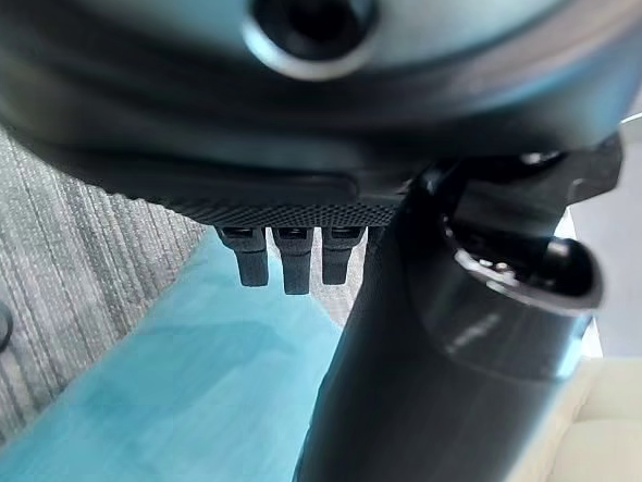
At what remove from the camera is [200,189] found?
0.222ft

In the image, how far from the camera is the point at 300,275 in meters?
0.145

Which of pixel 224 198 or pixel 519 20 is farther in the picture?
pixel 224 198

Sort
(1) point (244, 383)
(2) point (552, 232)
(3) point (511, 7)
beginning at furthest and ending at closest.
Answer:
(1) point (244, 383) → (2) point (552, 232) → (3) point (511, 7)

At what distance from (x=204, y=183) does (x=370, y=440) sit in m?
0.064

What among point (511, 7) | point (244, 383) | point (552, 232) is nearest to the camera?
point (511, 7)

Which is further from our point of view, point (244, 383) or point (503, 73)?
point (244, 383)

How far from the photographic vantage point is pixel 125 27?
45mm

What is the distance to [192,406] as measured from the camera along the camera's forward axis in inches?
8.00

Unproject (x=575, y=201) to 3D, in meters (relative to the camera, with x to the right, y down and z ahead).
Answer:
(0.051, -0.008, 0.066)

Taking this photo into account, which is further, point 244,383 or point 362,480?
point 244,383

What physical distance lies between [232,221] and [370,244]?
52 mm

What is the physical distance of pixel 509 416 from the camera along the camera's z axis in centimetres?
5.9

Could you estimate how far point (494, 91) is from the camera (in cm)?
4.8

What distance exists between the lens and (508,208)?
6.0 cm

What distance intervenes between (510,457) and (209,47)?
0.089 m

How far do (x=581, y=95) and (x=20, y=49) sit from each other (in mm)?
80

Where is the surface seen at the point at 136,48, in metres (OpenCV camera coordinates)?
(-0.025, -0.026, 0.047)

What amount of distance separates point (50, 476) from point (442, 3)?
0.249 metres

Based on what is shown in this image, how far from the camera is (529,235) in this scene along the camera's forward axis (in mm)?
62

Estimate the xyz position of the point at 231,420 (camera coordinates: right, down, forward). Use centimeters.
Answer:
(-5.7, 11.4, 20.4)

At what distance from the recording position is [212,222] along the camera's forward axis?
97mm
